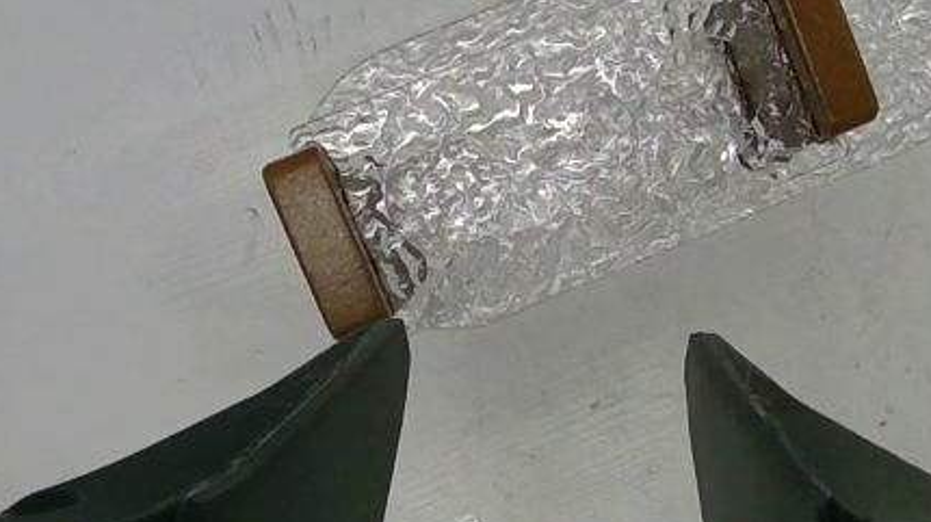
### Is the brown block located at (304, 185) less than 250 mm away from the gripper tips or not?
yes

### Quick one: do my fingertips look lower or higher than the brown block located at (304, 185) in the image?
lower

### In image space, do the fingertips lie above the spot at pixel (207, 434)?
yes

